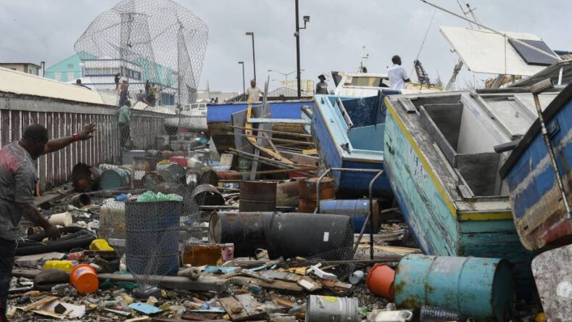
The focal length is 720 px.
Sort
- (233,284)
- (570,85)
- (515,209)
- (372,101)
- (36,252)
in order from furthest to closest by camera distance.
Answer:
(372,101) > (36,252) > (233,284) > (515,209) > (570,85)

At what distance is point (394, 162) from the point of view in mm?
8323

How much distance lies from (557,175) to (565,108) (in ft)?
1.48

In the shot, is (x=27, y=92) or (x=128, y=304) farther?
(x=27, y=92)

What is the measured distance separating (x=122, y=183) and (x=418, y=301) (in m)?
9.10

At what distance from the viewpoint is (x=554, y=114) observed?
4997mm

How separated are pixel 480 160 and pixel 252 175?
27.3ft

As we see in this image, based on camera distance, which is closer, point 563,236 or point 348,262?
point 563,236

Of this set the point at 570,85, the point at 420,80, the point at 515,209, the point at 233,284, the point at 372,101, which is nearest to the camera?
the point at 570,85

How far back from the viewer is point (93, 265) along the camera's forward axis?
23.5ft

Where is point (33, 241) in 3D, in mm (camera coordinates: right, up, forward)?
(-3000, -952, 8593)

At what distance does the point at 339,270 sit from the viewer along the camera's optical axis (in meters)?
7.46

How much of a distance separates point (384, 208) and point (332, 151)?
154cm

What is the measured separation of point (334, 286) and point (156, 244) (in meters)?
1.74

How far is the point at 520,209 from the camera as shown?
5.50 meters

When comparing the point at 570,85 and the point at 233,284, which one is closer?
the point at 570,85

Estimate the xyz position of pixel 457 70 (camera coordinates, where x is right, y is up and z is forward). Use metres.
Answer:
(3.61, 1.90, 15.21)

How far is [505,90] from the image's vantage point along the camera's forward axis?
27.5 feet

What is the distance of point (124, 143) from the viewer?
14.6 m

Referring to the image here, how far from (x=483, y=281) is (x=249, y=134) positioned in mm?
12364

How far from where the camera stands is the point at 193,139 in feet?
57.6

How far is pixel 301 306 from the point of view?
6.19 metres

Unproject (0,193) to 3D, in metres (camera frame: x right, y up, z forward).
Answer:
(-2.16, -0.25, 5.46)
